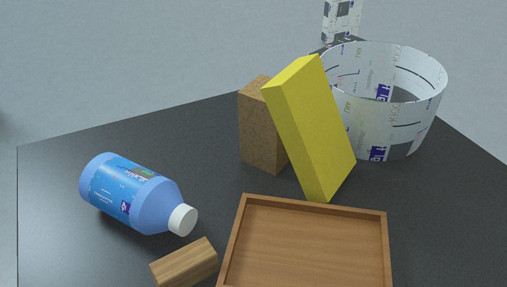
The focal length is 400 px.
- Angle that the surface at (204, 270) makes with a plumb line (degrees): 0
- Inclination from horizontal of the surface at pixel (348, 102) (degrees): 90
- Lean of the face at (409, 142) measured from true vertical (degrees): 5
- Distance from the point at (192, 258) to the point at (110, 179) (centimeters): 11.8
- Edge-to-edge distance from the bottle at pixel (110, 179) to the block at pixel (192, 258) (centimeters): 1.5
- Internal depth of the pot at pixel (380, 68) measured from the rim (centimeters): 9.0
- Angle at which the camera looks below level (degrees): 40
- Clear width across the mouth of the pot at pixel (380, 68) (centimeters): 15.5
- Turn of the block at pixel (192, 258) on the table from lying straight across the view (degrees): 33
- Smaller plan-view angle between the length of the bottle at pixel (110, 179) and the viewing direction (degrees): 58
